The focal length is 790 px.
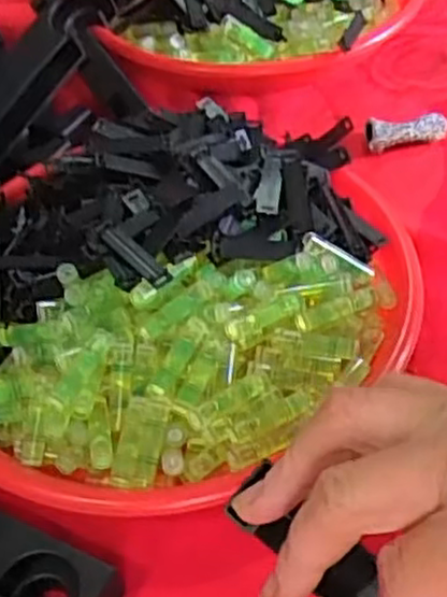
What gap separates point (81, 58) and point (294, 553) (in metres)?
0.377

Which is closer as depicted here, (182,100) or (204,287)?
(204,287)

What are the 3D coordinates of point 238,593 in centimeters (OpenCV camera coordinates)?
(0.6, 12.1, 31.5)

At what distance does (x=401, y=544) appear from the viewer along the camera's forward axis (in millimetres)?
223

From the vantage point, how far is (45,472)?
345mm

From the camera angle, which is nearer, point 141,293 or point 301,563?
point 301,563

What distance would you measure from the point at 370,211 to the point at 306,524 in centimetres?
23.0

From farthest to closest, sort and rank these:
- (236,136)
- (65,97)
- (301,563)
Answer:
1. (65,97)
2. (236,136)
3. (301,563)

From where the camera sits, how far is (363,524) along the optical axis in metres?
0.226

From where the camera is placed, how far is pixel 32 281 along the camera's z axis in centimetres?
37.1

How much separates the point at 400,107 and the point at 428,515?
14.78 inches

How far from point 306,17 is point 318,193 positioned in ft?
0.666

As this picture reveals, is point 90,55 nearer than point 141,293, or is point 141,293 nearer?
point 141,293

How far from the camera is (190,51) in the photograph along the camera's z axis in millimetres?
546

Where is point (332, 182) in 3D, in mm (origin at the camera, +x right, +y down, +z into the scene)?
(60, -63, 440)

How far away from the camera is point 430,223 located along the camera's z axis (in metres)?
0.453

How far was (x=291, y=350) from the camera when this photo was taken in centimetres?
36.5

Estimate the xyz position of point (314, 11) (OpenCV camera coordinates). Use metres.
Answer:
(0.064, -0.199, 0.569)

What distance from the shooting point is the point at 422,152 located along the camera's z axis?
1.637 ft

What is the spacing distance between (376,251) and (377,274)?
0.046 feet

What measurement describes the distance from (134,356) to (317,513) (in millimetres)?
153

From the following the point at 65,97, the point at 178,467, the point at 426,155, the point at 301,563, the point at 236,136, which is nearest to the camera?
the point at 301,563

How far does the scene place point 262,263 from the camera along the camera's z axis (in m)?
0.386
